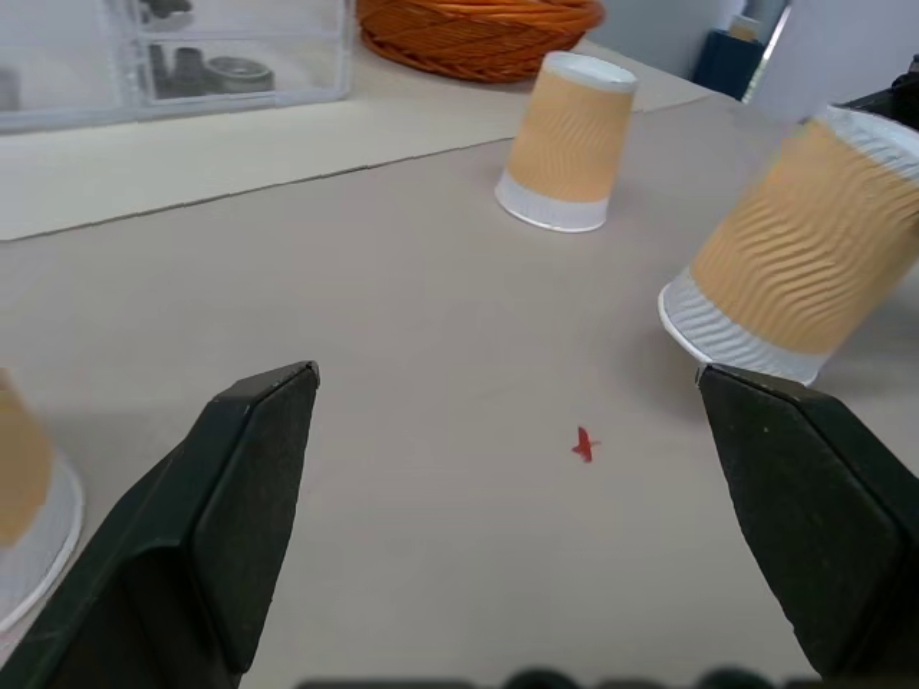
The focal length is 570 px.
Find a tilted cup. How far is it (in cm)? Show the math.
Position in the image: (804, 253)
Endpoints: (745, 195), (877, 303)
Span in pixels = √((877 - 745)² + (303 - 195)²) = 171 px
Physical span ≈ 6.0 cm
Distance from the camera = focal length × physical span / span in pixels = 570 × 6.0 / 171 = 20.0 cm
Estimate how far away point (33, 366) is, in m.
0.193
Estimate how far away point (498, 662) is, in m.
0.143
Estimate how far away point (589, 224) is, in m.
0.349
